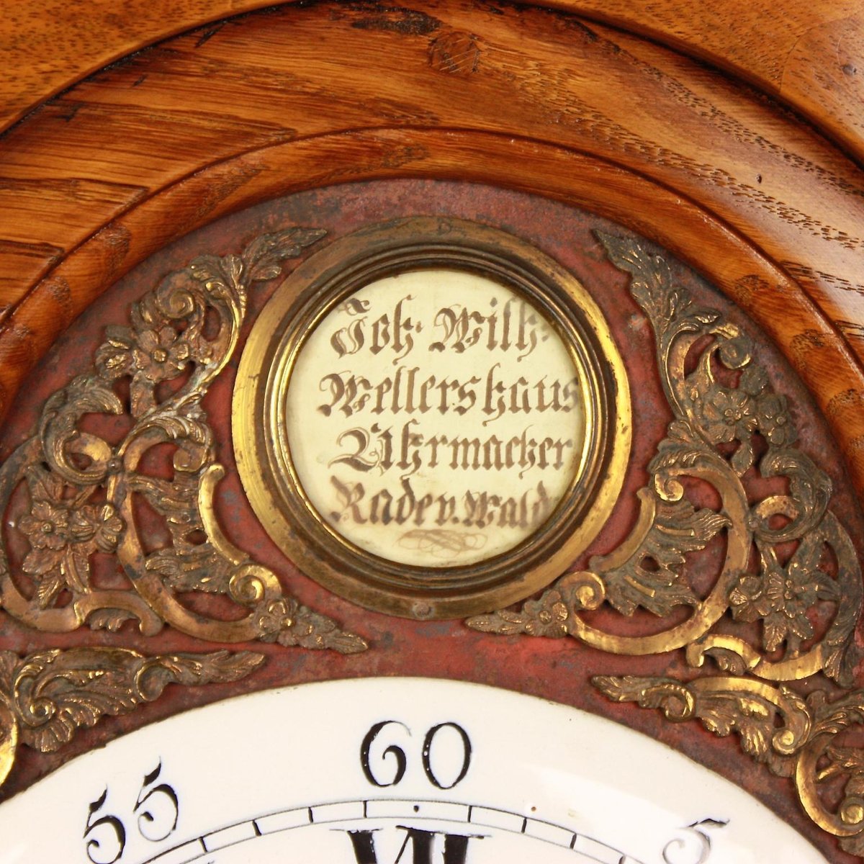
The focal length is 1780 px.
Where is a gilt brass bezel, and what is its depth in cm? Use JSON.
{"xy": [273, 445], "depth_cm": 36.5}
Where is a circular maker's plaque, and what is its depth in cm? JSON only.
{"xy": [430, 419], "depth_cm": 36.8}
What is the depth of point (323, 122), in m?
0.359
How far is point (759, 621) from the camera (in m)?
0.369
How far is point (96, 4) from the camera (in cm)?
33.9
